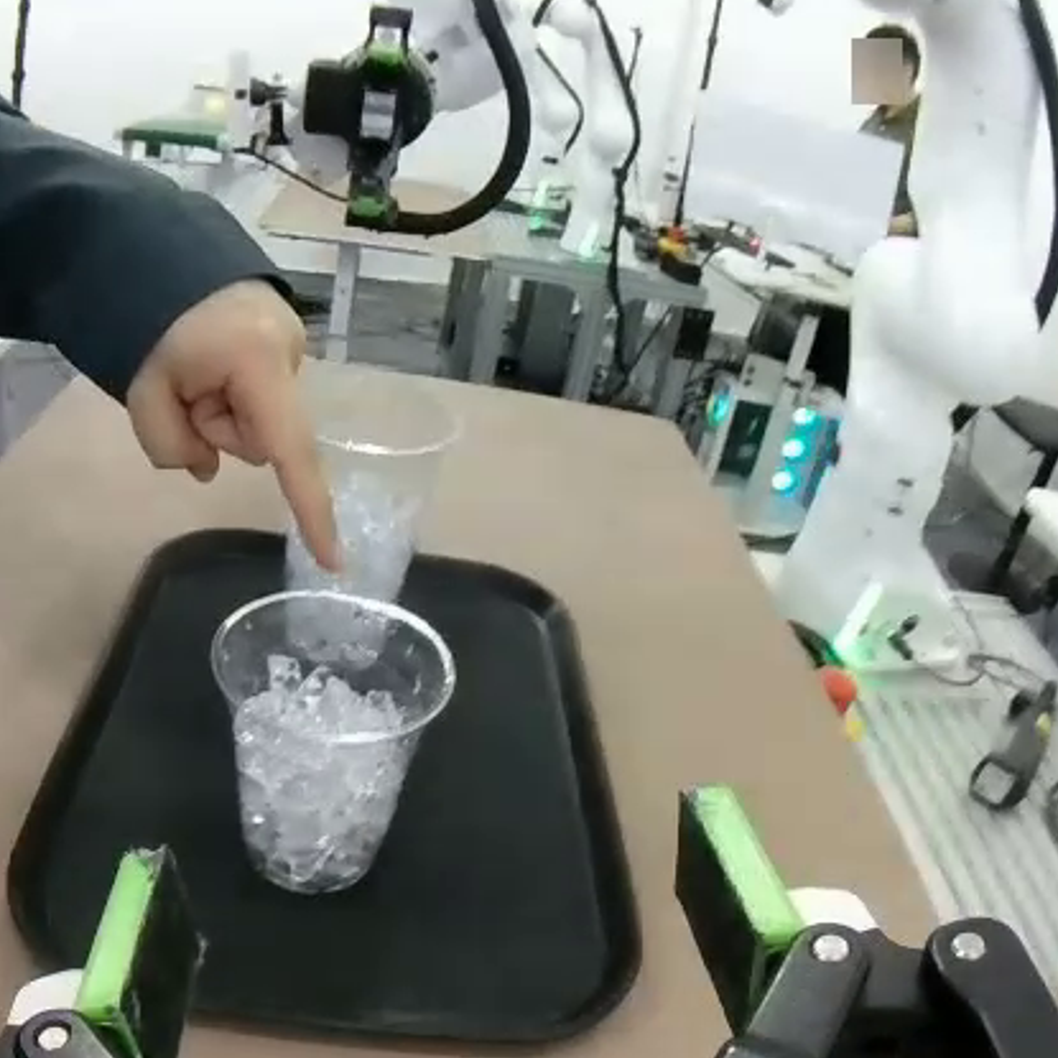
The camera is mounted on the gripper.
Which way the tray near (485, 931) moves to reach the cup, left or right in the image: left.
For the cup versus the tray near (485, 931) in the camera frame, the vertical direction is up.
